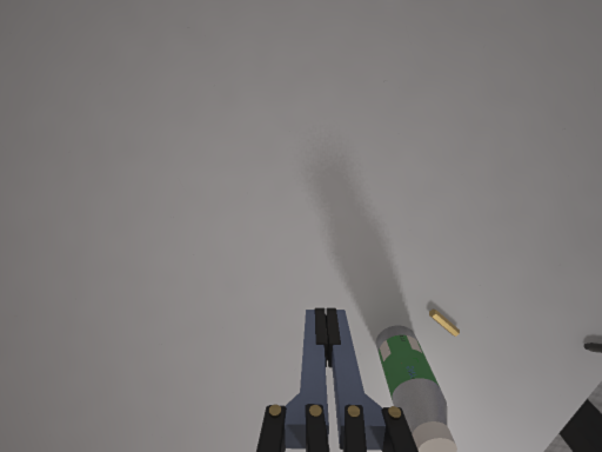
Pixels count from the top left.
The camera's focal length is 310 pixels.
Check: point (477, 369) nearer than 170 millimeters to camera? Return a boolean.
false

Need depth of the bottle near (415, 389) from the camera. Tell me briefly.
266 millimeters or so.

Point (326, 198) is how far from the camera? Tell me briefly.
The depth is 286 millimeters.

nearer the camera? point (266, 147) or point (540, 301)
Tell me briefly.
Point (266, 147) is closest.

